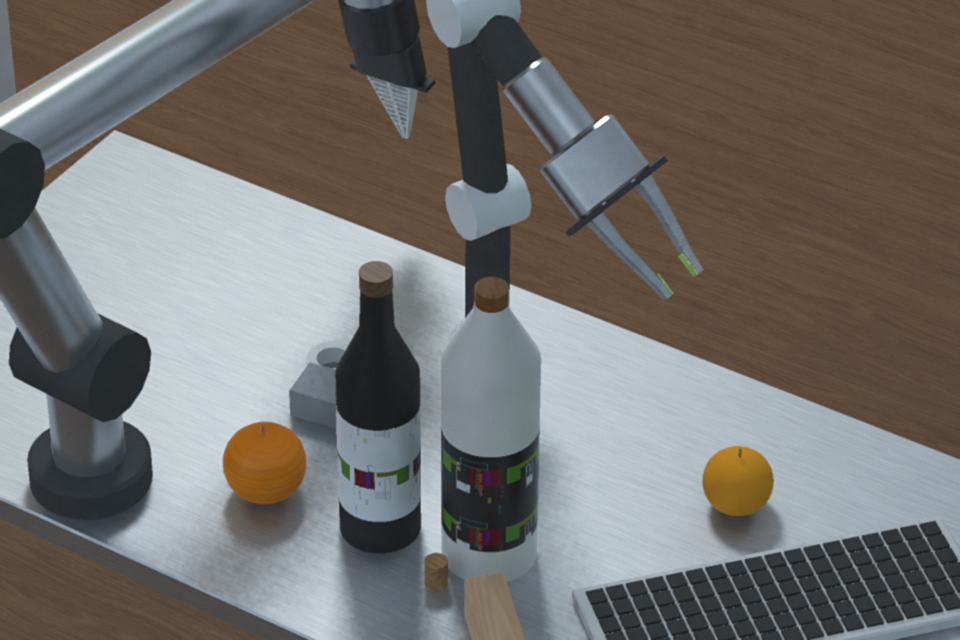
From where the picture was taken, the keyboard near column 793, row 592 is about 2.99 m away.
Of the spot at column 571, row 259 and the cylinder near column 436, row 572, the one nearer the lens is the cylinder near column 436, row 572.
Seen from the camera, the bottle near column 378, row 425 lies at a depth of 2.95 m.
